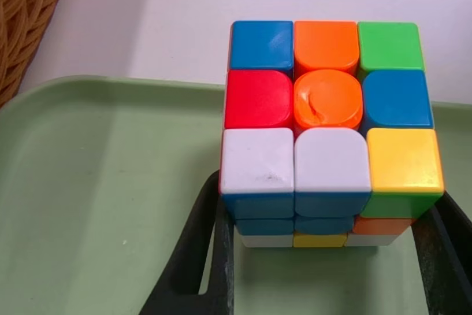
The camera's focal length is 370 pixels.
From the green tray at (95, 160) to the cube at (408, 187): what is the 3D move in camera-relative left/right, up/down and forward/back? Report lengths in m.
0.113 right, 0.012 down and 0.058 back

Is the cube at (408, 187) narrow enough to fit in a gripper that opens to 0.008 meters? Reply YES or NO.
NO

